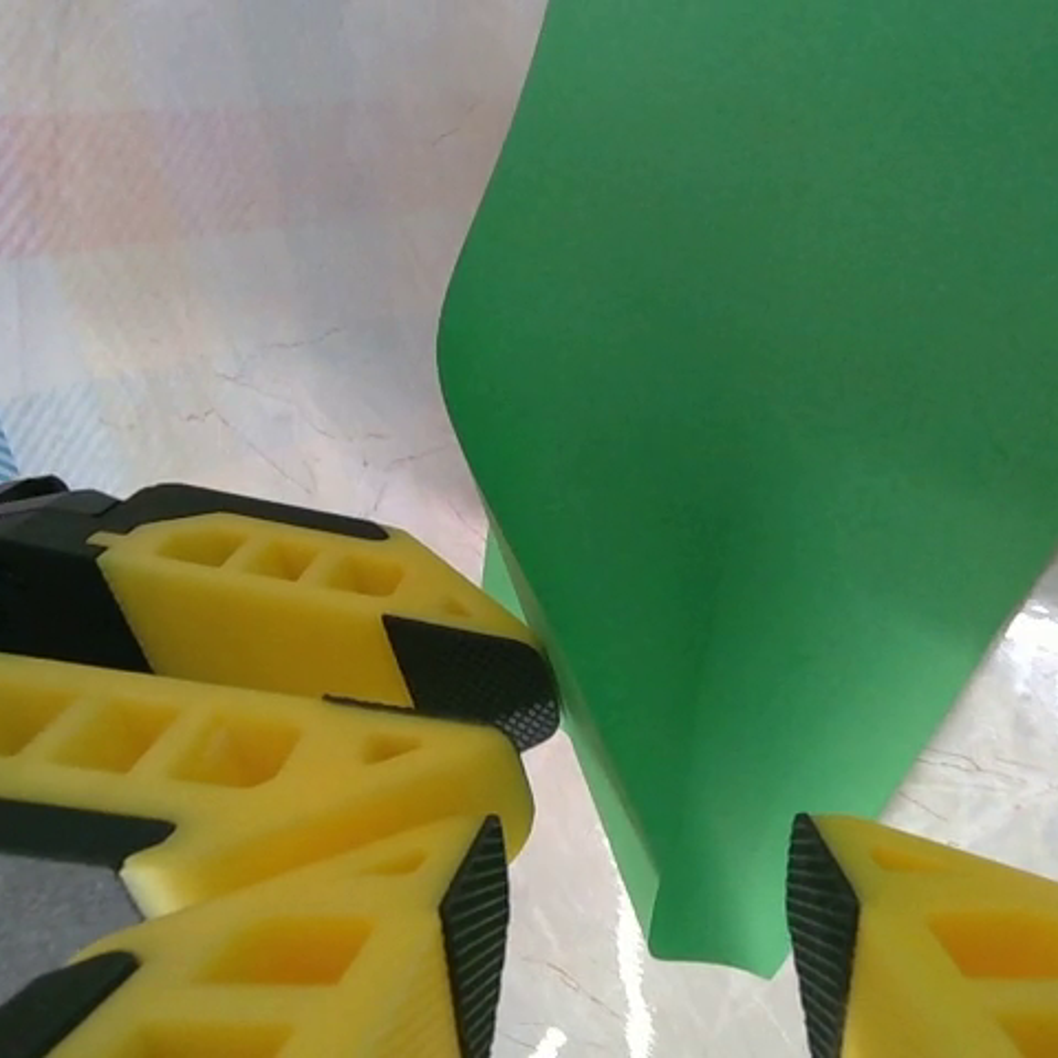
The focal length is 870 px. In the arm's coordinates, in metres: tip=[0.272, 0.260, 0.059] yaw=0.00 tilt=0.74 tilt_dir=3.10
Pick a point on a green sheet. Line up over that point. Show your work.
Green sheet: pixel (832, 285)
Spot straight below the gripper: (875, 666)
Gap right in the picture ≈ -0.011 m
Gap up in the picture ≈ 0.053 m
Picture right, in the arm's axes = (cos(yaw), sin(yaw)) = (cos(0.00), sin(0.00)) = (1.000, 0.000)
Picture up, in the arm's axes = (-sin(yaw), cos(yaw)) = (0.000, 1.000)
Move = gap right · picture right + gap up · picture up = -0.011 · (1.000, 0.000) + 0.053 · (0.000, 1.000) = (-0.011, 0.053) m
New position = tip + move = (0.272, 0.260) + (-0.011, 0.053) = (0.261, 0.313) m
Distance to move = √((-0.011)² + 0.053²) = 0.054 m
Already lined up (within 0.02 m)? 0.054 ≥ 0.02, so no
